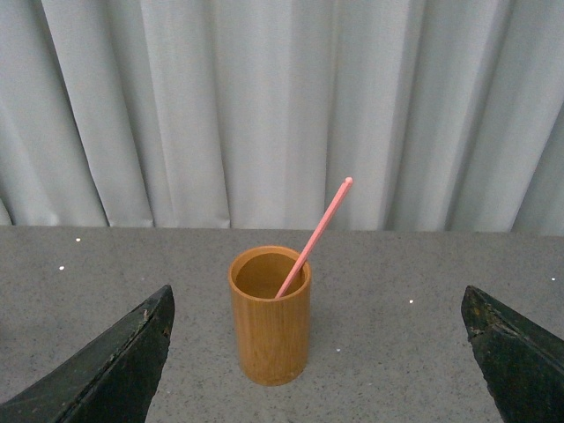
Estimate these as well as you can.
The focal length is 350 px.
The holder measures 8 cm across.
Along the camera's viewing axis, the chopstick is 34 cm out.
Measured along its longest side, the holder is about 15 cm.
